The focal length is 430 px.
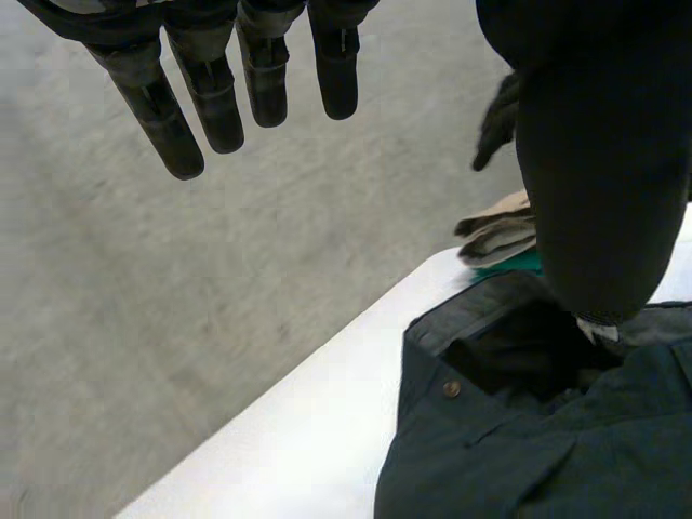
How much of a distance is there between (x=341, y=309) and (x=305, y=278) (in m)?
0.102

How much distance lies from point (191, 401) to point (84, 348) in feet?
0.583

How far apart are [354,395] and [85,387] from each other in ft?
1.252

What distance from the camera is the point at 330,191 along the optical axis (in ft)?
2.861

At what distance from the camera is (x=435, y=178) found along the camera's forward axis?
3.461 feet

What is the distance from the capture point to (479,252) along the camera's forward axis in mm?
676

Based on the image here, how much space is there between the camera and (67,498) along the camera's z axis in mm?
573

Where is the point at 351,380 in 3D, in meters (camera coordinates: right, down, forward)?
(0.007, 0.171, 0.622)

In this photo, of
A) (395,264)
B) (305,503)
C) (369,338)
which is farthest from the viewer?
(395,264)

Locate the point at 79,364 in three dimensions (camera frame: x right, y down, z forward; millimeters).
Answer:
(-379, 144, 596)

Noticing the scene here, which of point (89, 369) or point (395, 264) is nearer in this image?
point (89, 369)

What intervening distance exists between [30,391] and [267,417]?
1.047 ft

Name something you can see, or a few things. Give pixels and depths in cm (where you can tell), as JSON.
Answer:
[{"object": "button", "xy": [451, 387]}, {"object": "beige garment", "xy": [500, 231], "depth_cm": 63.3}, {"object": "teal cloth", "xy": [503, 265]}]

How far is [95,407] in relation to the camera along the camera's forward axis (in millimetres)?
602

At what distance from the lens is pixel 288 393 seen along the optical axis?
693 mm

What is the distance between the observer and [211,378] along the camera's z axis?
0.699m

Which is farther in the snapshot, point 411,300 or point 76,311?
point 411,300

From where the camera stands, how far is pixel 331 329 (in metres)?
0.839
